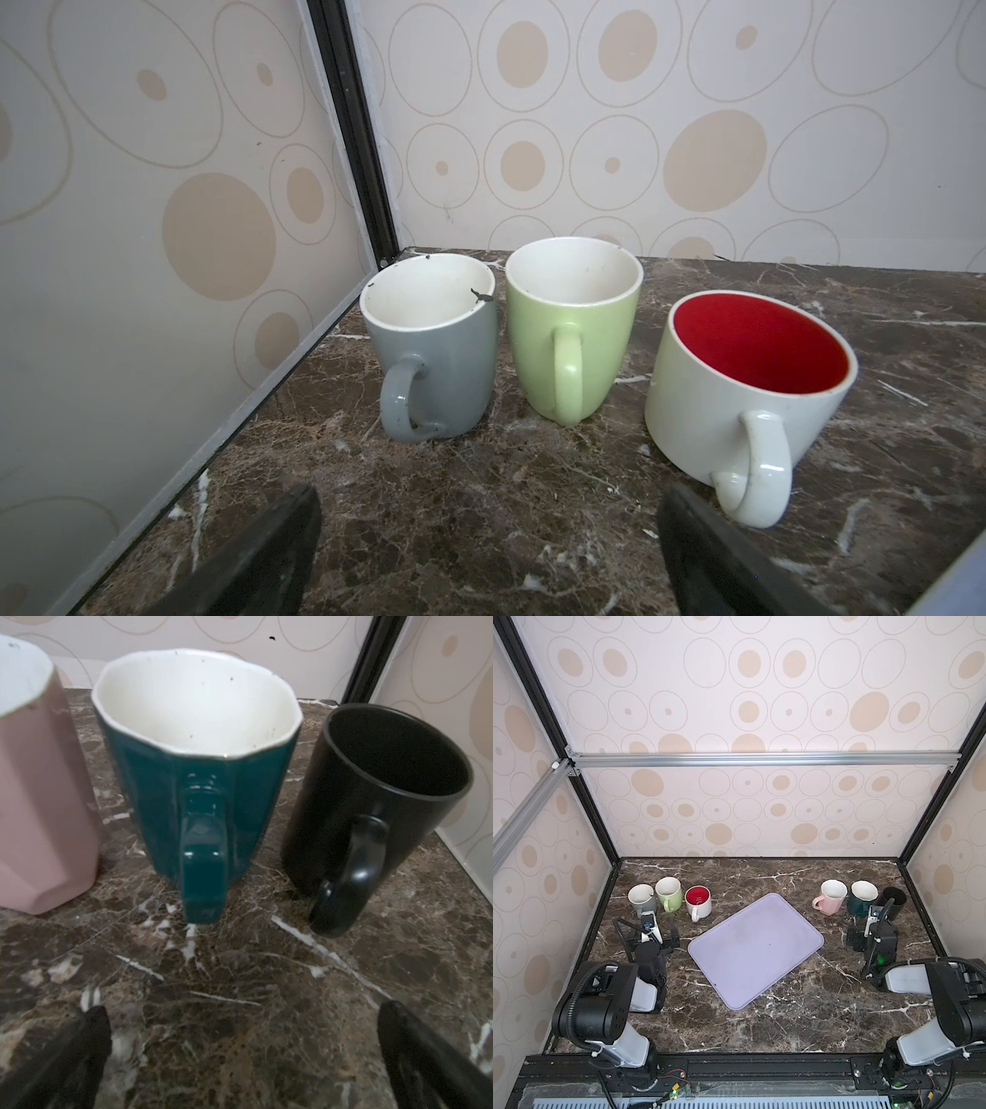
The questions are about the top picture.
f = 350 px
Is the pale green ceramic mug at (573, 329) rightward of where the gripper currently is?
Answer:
yes
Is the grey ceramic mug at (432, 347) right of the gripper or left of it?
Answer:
left
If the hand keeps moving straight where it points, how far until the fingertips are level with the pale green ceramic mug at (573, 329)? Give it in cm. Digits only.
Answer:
9.4
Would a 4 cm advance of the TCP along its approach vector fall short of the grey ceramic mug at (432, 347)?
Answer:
yes
